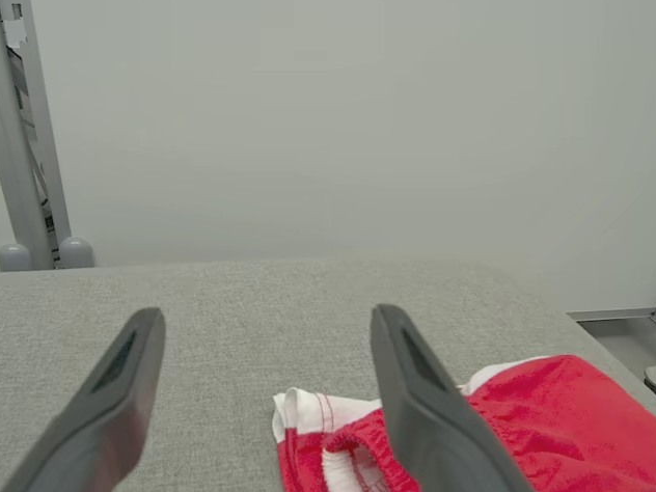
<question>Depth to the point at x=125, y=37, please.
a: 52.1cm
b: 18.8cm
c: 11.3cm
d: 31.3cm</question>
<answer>a</answer>
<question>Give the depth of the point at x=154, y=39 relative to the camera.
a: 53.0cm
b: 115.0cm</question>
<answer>a</answer>
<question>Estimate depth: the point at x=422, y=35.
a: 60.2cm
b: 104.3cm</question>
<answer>a</answer>
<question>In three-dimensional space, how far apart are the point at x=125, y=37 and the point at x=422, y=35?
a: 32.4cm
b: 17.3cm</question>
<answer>a</answer>
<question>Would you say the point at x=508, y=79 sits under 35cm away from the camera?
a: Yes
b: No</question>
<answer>b</answer>
